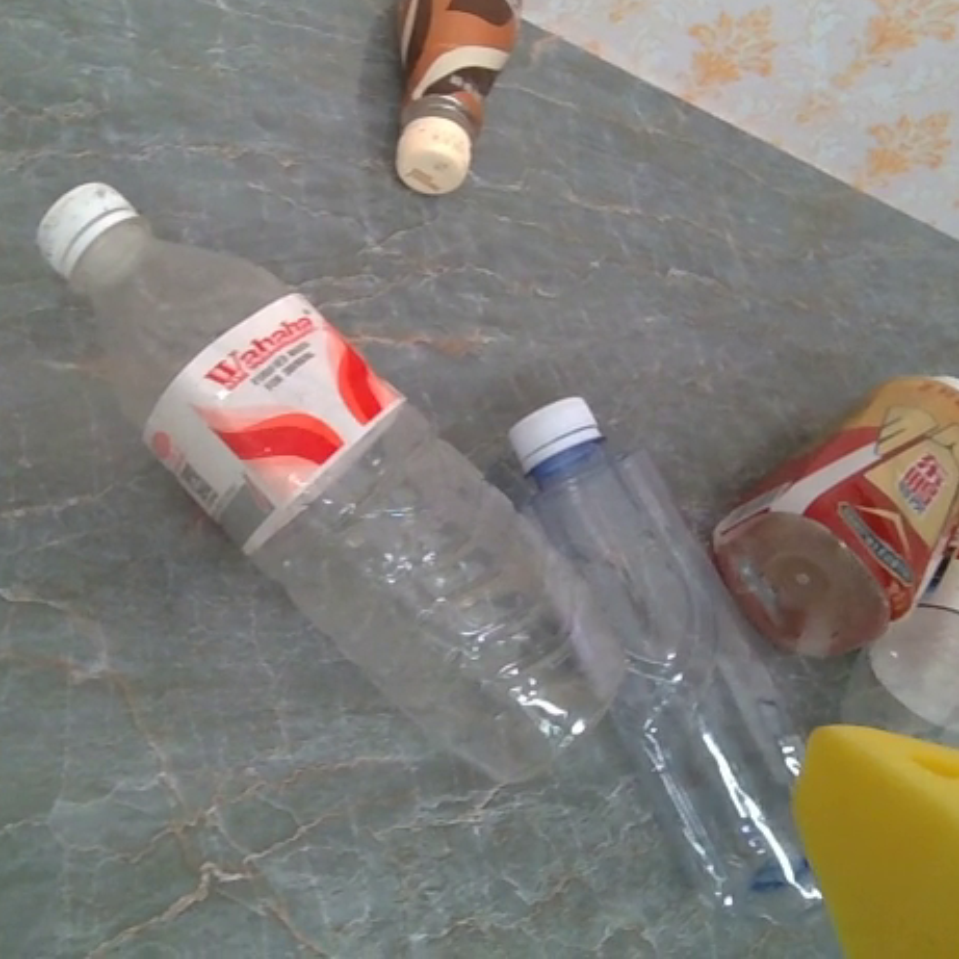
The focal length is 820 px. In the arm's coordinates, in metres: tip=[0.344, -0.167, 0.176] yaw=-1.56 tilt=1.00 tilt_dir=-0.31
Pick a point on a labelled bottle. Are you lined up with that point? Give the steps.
Labelled bottle: pixel (308, 458)
Spot straight below the gripper: (139, 832)
Error right in the picture ~ 0.024 m
Error up in the picture ~ 0.094 m
Picture right, in the arm's axes = (cos(yaw), sin(yaw)) = (cos(-1.56), sin(-1.56)) = (0.011, -1.000)
Picture up, in the arm's axes = (-sin(yaw), cos(yaw)) = (1.000, 0.011)
Move = error right * picture right + error up * picture up = 0.024 * (0.011, -1.000) + 0.094 * (1.000, 0.011) = (0.094, -0.023) m
New position = tip + move = (0.344, -0.167) + (0.094, -0.023) = (0.438, -0.190) m
Distance to move = sqrt(0.094**2 + (-0.023)**2) = 0.097 m
Lined up (within 0.02 m)? 0.097 >= 0.02, so no
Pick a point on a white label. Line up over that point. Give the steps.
White label: pixel (267, 412)
Spot straight below the gripper: (139, 832)
Error right in the picture ~ 0.011 m
Error up in the picture ~ 0.105 m
Picture right, in the arm's axes = (cos(yaw), sin(yaw)) = (cos(-1.56), sin(-1.56)) = (0.011, -1.000)
Picture up, in the arm's axes = (-sin(yaw), cos(yaw)) = (1.000, 0.011)
Move = error right * picture right + error up * picture up = 0.011 * (0.011, -1.000) + 0.105 * (1.000, 0.011) = (0.105, -0.010) m
New position = tip + move = (0.344, -0.167) + (0.105, -0.010) = (0.449, -0.177) m
Distance to move = sqrt(0.105**2 + (-0.010)**2) = 0.105 m
Already lined up (within 0.02 m)? 0.105 >= 0.02, so no
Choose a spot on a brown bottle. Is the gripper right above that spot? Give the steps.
Brown bottle: pixel (460, 3)
Spot straight below the gripper: (139, 832)
Error right in the picture ~ 0.089 m
Error up in the picture ~ 0.341 m
Picture right, in the arm's axes = (cos(yaw), sin(yaw)) = (cos(-1.56), sin(-1.56)) = (0.011, -1.000)
Picture up, in the arm's axes = (-sin(yaw), cos(yaw)) = (1.000, 0.011)
Move = error right * picture right + error up * picture up = 0.089 * (0.011, -1.000) + 0.341 * (1.000, 0.011) = (0.342, -0.085) m
New position = tip + move = (0.344, -0.167) + (0.342, -0.085) = (0.686, -0.252) m
Distance to move = sqrt(0.342**2 + (-0.085)**2) = 0.352 m
Lined up (within 0.02 m)? 0.352 >= 0.02, so no
